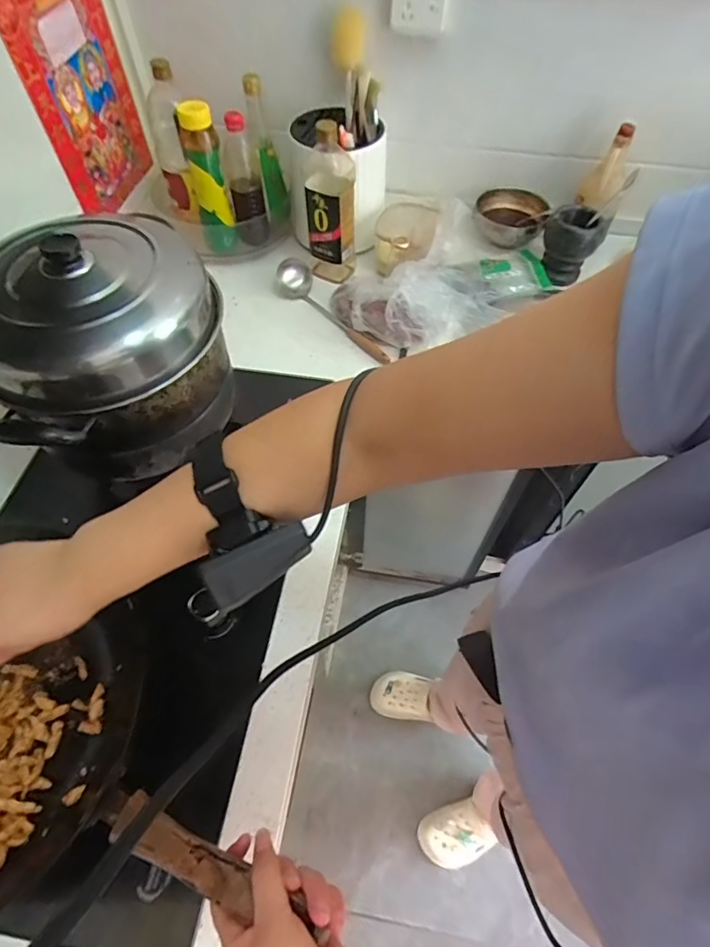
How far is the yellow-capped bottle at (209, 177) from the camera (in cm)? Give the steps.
Endpoints: (189, 99), (227, 253)
Real size ≈ 29.1 cm
Size in pixels = √((227 − 189)² + (253 − 99)²) = 159 px
Focal length ≈ 500 px
Distance from the camera = focal length × real size ÷ size in pixels = 500 × 29.1 ÷ 159 = 91.5 cm
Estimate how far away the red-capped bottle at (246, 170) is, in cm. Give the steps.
Endpoints: (230, 110), (256, 246)
Real size ≈ 25.7 cm
Size in pixels = √((256 − 230)² + (246 − 110)²) = 138 px
Distance from the camera = focal length × real size ÷ size in pixels = 500 × 25.7 ÷ 138 = 93.1 cm
